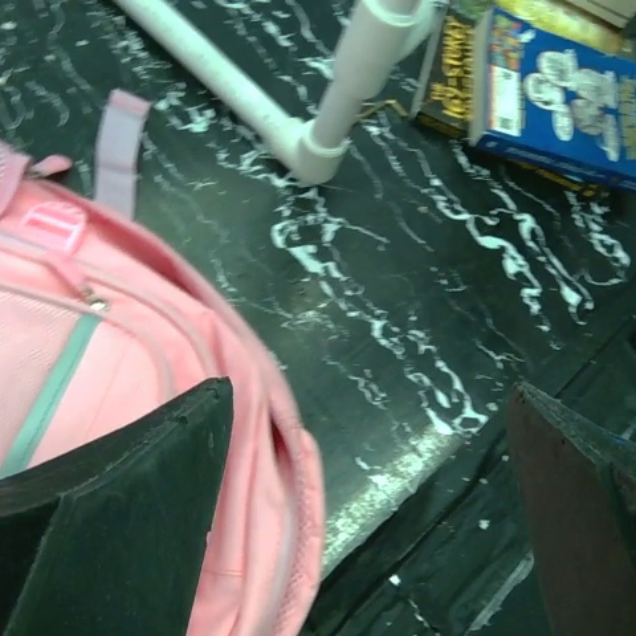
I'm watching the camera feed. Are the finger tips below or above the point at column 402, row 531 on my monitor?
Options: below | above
above
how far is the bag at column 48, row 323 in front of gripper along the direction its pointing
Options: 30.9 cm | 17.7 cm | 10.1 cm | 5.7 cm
10.1 cm
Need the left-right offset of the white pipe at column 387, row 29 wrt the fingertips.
0.9 cm right.
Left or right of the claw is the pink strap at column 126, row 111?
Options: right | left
left
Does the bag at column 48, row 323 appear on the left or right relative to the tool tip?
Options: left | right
left
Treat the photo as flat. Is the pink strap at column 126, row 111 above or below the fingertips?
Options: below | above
above
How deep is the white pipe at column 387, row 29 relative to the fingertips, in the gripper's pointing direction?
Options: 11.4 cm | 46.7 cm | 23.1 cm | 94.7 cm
23.1 cm
